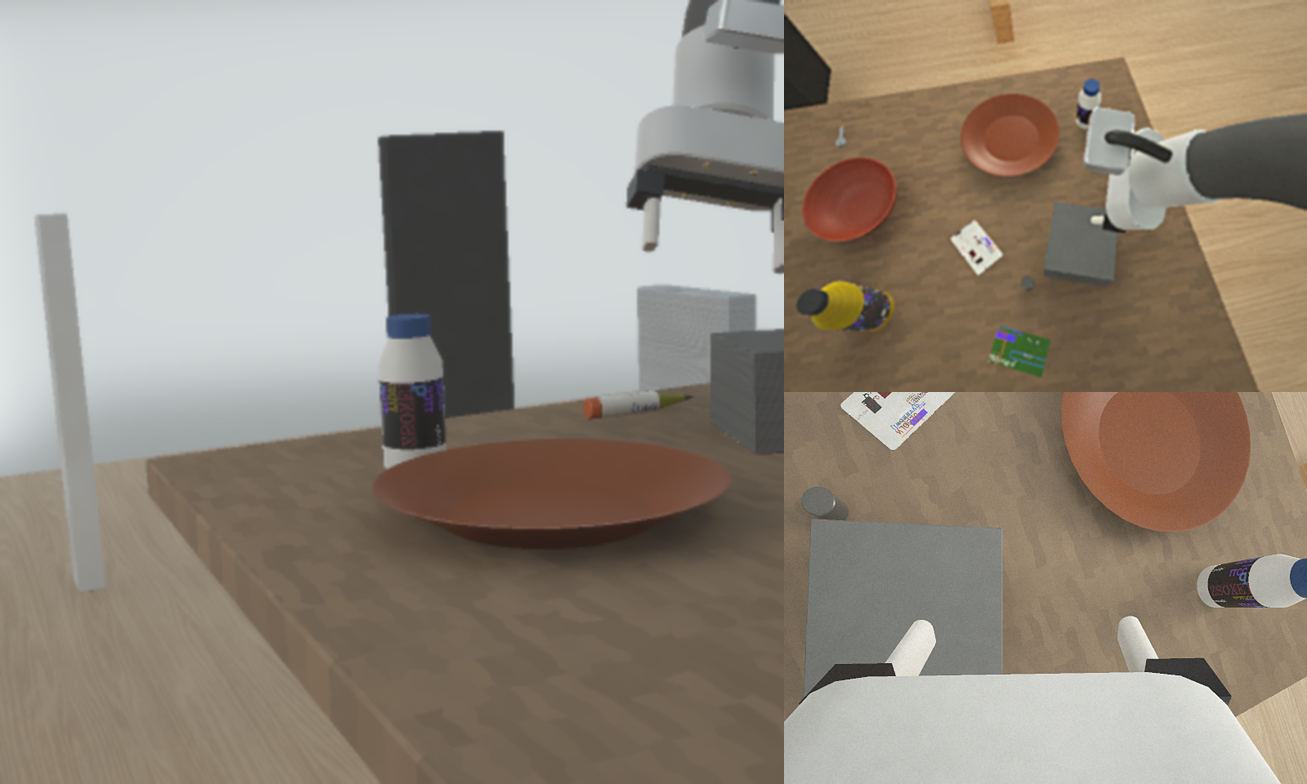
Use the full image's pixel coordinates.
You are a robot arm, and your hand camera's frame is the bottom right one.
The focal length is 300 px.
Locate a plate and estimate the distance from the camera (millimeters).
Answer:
(1159, 453), 304 millimeters

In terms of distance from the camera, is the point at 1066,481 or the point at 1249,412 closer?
the point at 1066,481

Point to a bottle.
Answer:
[1255,582]

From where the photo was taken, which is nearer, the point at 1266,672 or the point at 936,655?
the point at 936,655

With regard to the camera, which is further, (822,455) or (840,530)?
(822,455)

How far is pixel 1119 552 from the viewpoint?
292 millimetres

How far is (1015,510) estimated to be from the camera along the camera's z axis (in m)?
0.27

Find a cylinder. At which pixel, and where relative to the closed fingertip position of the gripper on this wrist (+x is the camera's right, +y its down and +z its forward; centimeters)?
(824,503), offset (-15.1, -8.1, 7.7)

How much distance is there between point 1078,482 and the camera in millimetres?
288

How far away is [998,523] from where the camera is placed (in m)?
0.27

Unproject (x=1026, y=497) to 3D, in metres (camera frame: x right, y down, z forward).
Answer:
(-0.018, -0.084, 0.275)

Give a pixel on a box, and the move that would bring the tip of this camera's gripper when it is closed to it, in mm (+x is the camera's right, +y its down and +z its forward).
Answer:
(900, 589), offset (-80, -19, 43)

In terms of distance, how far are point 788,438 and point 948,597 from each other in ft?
0.64

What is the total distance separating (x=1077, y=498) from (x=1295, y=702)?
1762 millimetres

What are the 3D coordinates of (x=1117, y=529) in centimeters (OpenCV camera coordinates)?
(7.1, -5.7, 29.3)

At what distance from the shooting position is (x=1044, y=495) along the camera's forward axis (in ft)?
0.92

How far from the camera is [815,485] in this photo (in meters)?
0.24

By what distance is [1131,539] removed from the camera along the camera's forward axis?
29.6 cm

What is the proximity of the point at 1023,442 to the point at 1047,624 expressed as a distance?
0.17 metres

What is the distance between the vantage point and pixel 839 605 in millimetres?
176

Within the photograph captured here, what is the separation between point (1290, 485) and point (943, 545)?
387mm

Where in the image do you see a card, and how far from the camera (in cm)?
[894,413], 25.4 cm
